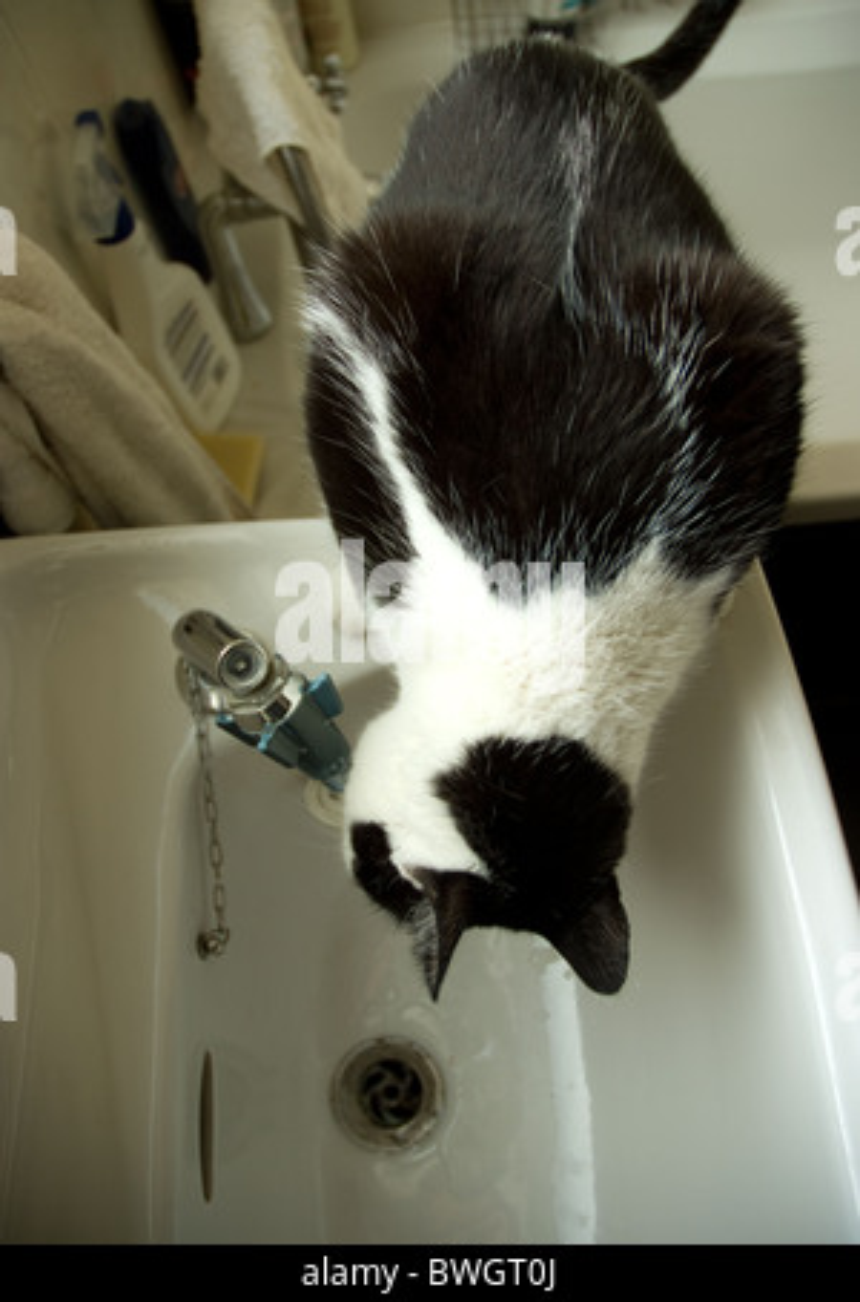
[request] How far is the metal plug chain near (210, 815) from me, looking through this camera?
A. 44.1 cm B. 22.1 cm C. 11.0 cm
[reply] A. 44.1 cm
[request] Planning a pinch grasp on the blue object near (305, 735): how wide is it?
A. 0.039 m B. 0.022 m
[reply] A. 0.039 m
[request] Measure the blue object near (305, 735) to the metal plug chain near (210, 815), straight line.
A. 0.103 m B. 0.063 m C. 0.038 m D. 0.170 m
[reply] B. 0.063 m
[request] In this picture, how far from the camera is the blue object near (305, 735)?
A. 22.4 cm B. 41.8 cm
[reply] B. 41.8 cm
